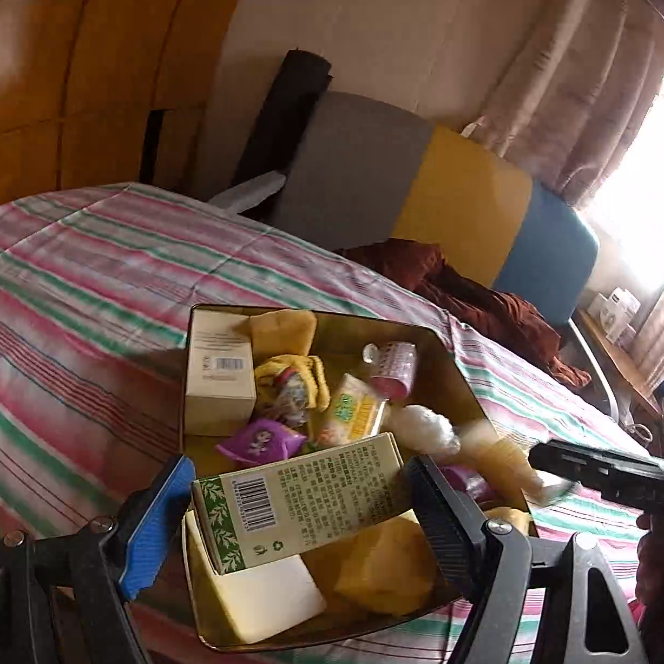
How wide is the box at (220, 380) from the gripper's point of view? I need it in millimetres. 49
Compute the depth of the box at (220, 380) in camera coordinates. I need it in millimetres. 236
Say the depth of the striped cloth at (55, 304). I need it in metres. 0.304
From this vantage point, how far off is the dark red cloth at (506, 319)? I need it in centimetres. 60.8
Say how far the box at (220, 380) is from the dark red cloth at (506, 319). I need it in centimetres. 63.2
